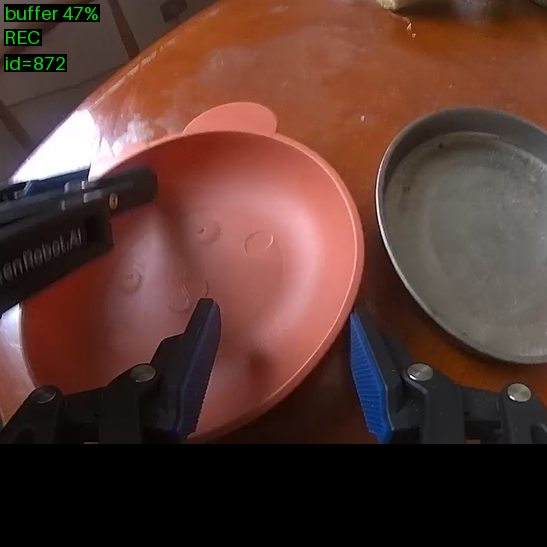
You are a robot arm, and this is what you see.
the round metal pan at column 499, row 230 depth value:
5.7 inches.
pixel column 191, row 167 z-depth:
6.5 inches.
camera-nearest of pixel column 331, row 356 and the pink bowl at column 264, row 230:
Pixel column 331, row 356.
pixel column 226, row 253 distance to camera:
6.0 inches.
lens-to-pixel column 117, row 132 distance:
8.6 inches.
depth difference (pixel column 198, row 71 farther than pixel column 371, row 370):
6.4 inches.
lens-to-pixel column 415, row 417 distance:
2.5 inches.
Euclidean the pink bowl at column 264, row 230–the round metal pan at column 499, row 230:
4.6 inches.
